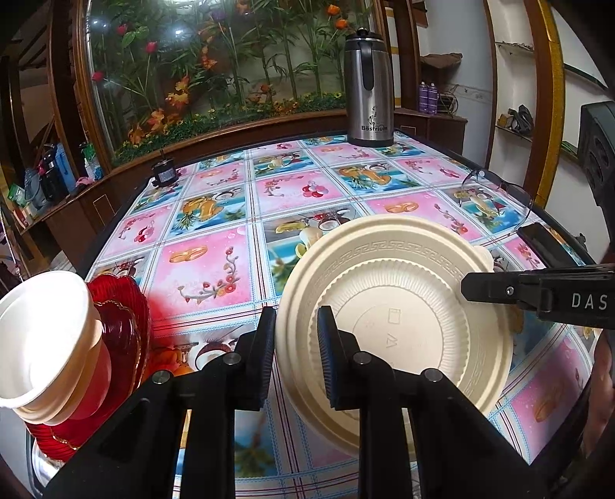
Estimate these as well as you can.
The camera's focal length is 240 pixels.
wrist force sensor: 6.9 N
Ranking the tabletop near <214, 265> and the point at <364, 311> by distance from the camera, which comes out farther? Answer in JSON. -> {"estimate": "tabletop near <214, 265>"}
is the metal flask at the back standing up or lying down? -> It's standing upright.
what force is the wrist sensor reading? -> The wrist force sensor reads 6.9 N.
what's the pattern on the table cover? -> It has a grid of pink and blue squares printed with fruit, cups and other food pictures.
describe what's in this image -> A black gripper is at a cream plate over a table with a colourful patterned cover, with stacked bowls on red dishes at the left and a steel flask at the back.
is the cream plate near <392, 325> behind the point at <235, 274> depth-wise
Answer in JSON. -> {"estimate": false}
